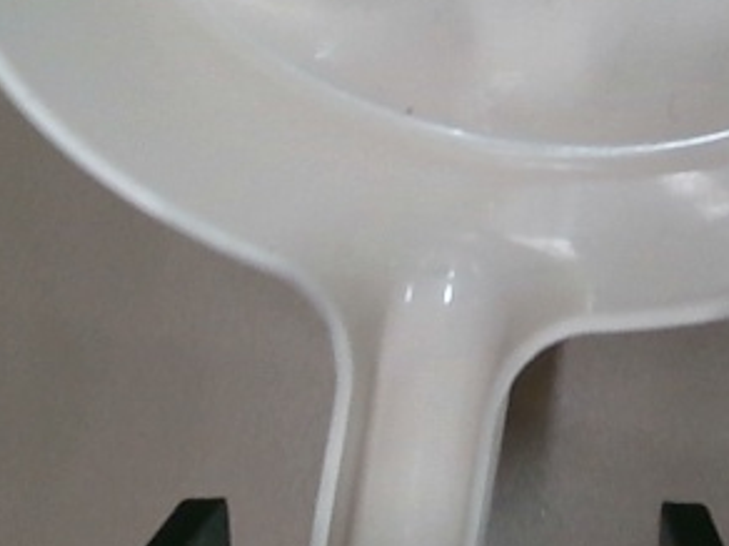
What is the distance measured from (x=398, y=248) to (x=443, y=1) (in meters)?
0.058

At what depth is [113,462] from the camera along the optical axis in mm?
275

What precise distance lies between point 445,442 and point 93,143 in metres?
0.082

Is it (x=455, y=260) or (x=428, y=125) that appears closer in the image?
(x=455, y=260)

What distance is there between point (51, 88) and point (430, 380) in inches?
3.34

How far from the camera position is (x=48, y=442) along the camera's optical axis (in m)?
0.277

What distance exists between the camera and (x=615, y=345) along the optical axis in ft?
0.749

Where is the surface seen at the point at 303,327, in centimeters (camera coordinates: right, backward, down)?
(-1.4, -24.6, 1.3)

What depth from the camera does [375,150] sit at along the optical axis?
0.204 m

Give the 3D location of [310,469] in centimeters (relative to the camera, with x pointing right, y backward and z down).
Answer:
(-1.3, -26.1, 5.1)

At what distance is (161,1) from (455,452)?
11.1 centimetres

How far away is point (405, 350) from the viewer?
182mm

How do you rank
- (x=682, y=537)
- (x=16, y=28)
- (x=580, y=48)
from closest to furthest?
1. (x=682, y=537)
2. (x=16, y=28)
3. (x=580, y=48)

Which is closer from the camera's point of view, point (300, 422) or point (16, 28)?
point (16, 28)

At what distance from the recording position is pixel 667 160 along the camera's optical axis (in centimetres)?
19.3

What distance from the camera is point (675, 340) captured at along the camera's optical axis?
0.736ft

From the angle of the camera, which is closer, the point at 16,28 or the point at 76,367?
the point at 16,28

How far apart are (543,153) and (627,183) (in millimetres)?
21

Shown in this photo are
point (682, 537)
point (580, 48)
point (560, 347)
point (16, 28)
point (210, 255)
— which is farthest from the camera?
point (210, 255)

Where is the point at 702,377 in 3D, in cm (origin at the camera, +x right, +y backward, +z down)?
(8.1, -22.6, 2.5)

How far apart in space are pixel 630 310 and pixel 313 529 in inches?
5.13

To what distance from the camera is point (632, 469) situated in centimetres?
23.9

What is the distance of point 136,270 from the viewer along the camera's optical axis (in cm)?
25.2
